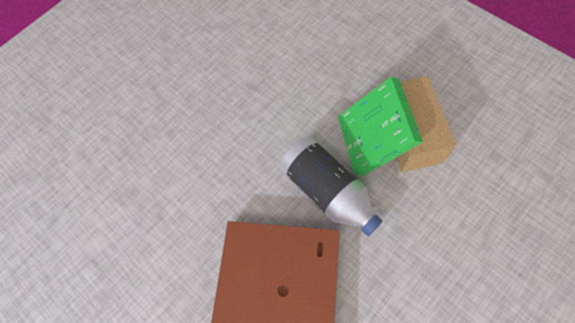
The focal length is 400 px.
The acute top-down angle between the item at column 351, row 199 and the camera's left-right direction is 47°.
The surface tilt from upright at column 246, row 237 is 90°.
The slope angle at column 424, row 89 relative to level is 0°.
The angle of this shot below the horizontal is 67°.
